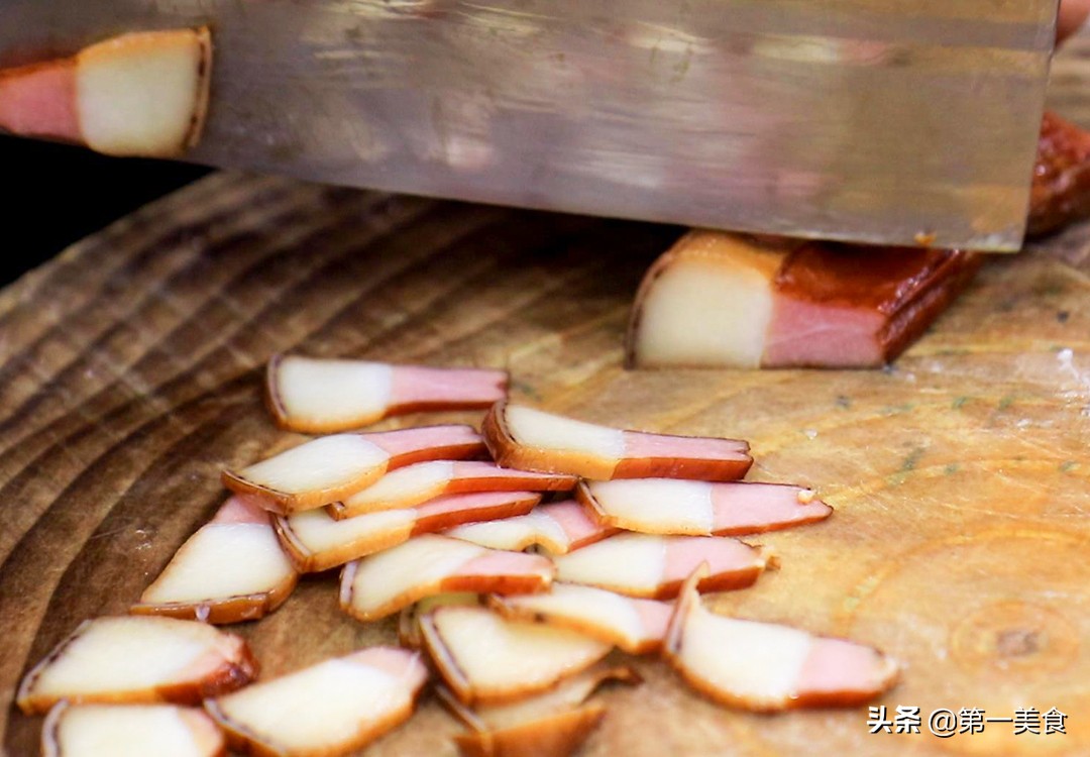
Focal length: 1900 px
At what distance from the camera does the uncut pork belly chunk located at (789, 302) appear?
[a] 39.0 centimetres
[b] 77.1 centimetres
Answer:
a
